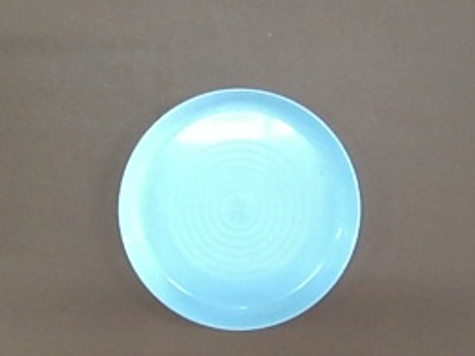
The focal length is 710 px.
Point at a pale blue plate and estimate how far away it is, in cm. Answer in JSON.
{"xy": [242, 198], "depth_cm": 55.3}
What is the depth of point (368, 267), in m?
0.560
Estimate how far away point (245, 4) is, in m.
0.541
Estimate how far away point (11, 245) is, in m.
0.567
